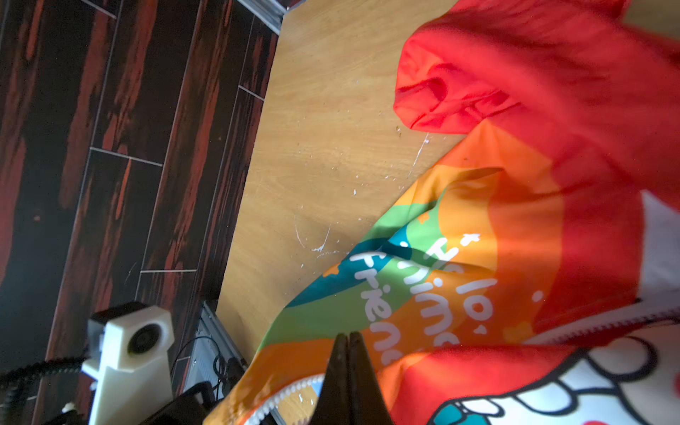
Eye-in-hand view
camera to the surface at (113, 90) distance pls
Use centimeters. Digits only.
45.2
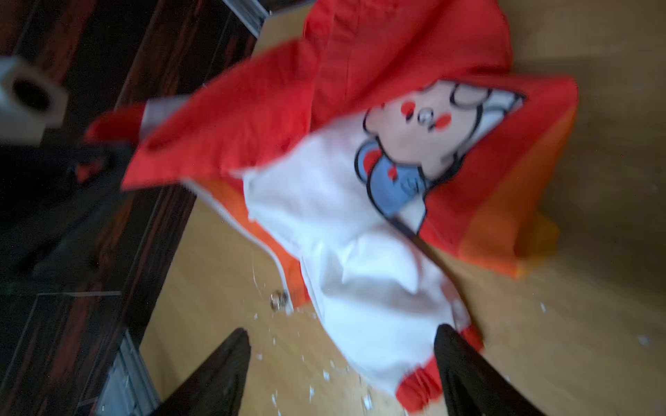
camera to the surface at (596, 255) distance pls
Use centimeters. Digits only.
16.0
